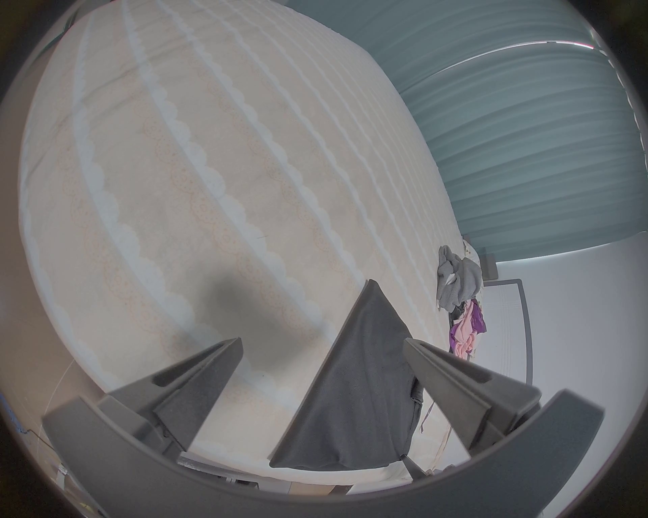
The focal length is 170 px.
At what distance from the camera does point <435, 253> appear? No need to be exact. approx. 47 centimeters
At what distance from the camera does point <279, 142> appear? No need to be exact. approx. 16 centimeters
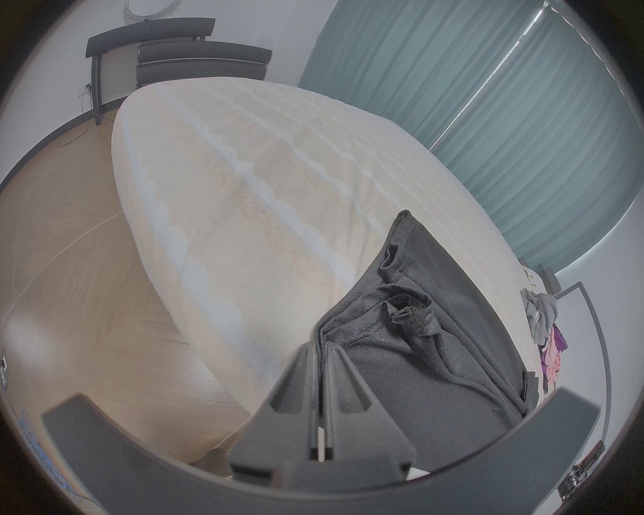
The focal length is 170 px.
At what distance from the camera does point <259, 177> appear? No need to be exact. approx. 13 centimeters
At what distance from the camera does point <388, 216> appear? No need to be exact. approx. 19 centimeters
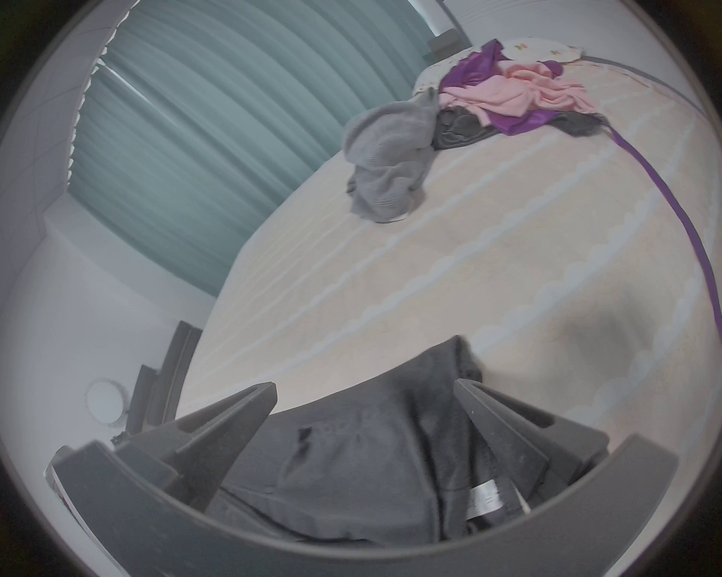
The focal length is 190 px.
At what distance from the camera does point <423, 166> appear? No need to be exact. approx. 26 centimeters
At what distance from the camera does point <423, 413> appear? No need to be exact. approx. 11 centimeters
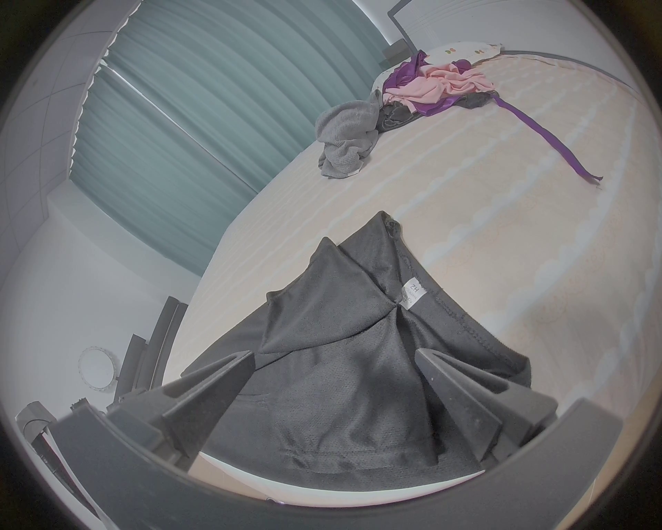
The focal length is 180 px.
At what distance from the camera does point <231, 114> appear? No need to be exact. approx. 103 centimeters
At what distance from the camera does point <424, 156> appear? No need to be exact. approx. 22 centimeters
